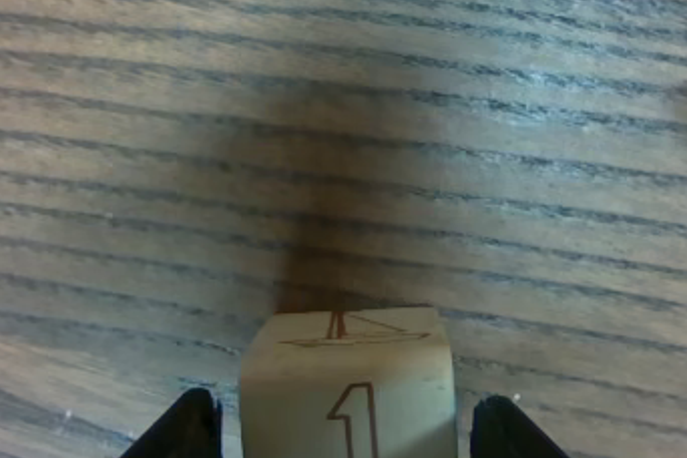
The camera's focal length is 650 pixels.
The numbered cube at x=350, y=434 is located 1.1 cm from the end effector's fingertips.
